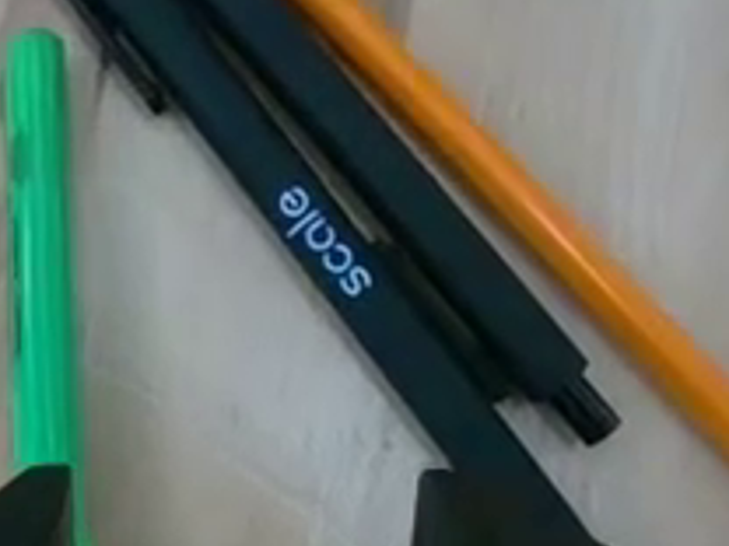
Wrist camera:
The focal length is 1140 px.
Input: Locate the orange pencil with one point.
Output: (485, 204)
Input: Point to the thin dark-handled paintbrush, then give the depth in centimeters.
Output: No thin dark-handled paintbrush visible.
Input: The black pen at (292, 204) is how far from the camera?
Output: 16.8 centimetres.
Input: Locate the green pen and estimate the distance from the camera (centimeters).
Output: (36, 257), 16.2 centimetres
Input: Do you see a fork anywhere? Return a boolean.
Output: False
